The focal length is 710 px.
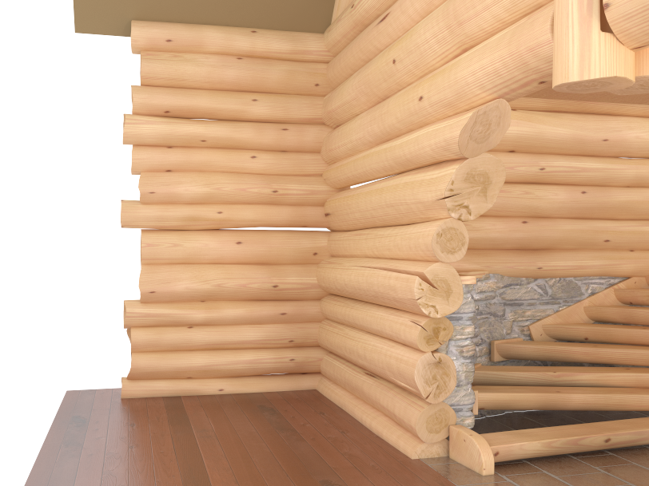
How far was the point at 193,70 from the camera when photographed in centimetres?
827

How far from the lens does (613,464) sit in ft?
18.7

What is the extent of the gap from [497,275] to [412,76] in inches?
93.9

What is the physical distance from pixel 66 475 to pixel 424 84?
13.6 feet

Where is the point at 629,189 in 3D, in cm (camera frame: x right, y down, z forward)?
(334, -59, 781)

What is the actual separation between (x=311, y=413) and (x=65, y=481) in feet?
9.29

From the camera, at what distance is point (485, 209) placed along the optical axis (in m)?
5.67

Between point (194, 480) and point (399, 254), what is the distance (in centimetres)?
269

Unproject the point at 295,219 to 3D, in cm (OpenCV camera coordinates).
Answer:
(-36, -28, 873)

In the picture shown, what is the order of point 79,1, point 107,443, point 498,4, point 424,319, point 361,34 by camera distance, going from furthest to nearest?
point 79,1 > point 361,34 > point 107,443 > point 424,319 > point 498,4

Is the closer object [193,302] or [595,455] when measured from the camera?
[595,455]

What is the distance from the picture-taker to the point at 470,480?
5258 mm

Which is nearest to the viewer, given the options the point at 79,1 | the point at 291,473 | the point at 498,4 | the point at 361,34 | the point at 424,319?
the point at 498,4

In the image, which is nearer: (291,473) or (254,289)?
(291,473)

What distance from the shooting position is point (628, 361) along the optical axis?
6953mm

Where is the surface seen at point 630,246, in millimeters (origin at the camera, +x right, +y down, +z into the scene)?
(3341, 45, 7773)

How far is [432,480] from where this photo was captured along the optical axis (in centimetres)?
526

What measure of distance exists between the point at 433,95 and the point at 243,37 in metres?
3.68

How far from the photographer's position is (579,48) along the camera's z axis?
3.65 meters

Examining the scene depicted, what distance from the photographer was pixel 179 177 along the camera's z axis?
8309 millimetres

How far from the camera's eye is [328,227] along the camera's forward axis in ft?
29.4

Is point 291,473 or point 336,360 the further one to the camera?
point 336,360

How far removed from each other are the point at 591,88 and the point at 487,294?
378 cm
